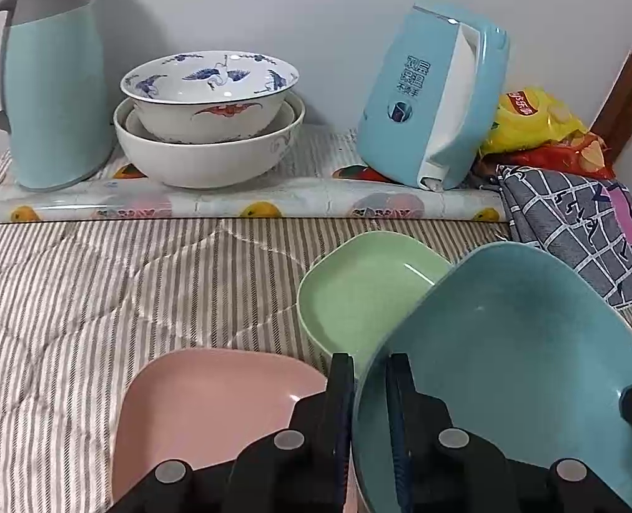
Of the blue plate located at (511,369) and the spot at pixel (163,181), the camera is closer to the blue plate located at (511,369).
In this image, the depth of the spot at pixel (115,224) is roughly 32.9 cm.
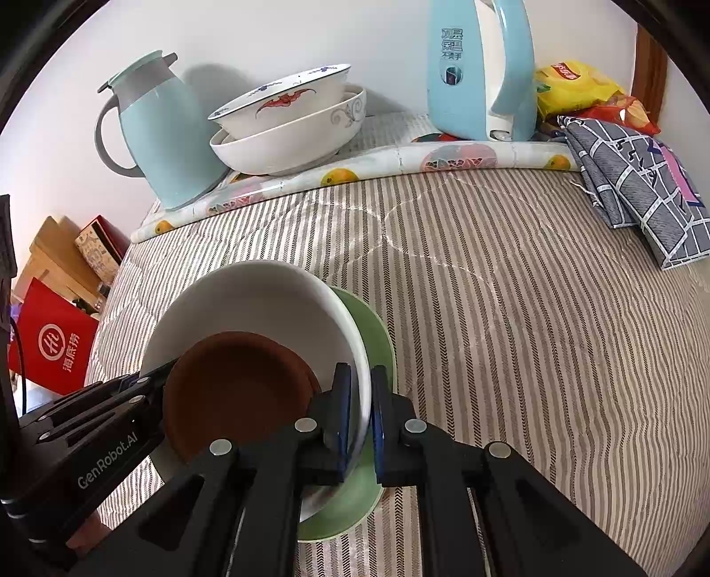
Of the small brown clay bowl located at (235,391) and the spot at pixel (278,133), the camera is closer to the small brown clay bowl located at (235,391).
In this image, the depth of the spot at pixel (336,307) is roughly 10.7 cm.
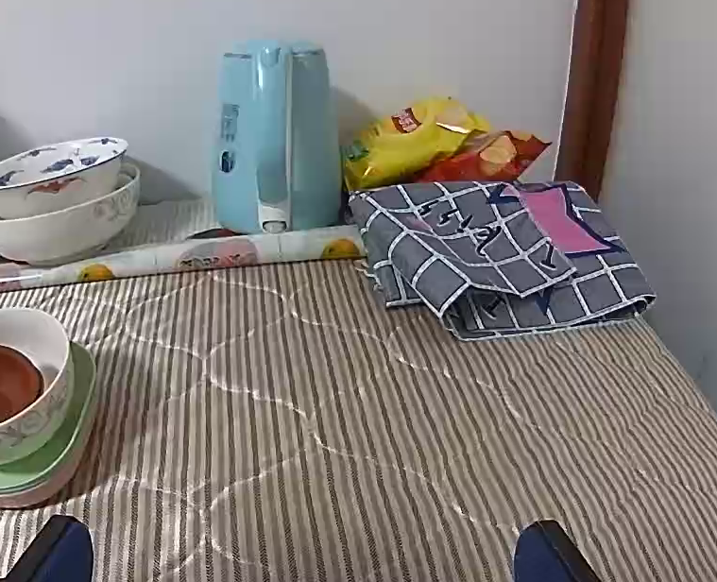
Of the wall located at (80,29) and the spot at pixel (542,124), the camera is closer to the wall located at (80,29).
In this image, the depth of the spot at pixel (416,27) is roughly 68.6 cm.
